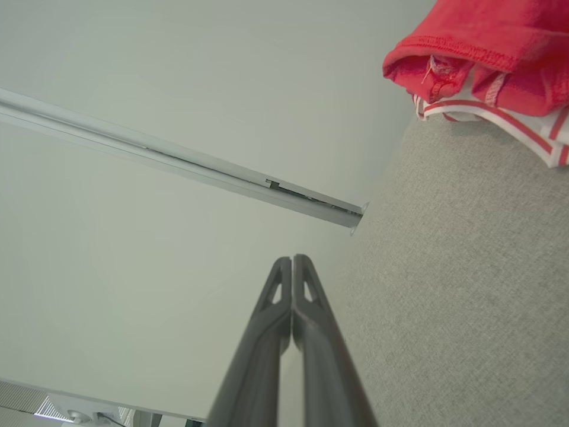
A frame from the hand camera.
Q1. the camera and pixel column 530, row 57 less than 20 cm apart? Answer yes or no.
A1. yes

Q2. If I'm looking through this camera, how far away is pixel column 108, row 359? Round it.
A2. 98 cm

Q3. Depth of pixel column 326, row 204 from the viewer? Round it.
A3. 79 cm

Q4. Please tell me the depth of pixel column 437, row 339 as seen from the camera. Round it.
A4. 20 cm

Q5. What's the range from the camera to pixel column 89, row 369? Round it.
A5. 100 cm

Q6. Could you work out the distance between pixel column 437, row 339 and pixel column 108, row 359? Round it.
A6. 115 cm

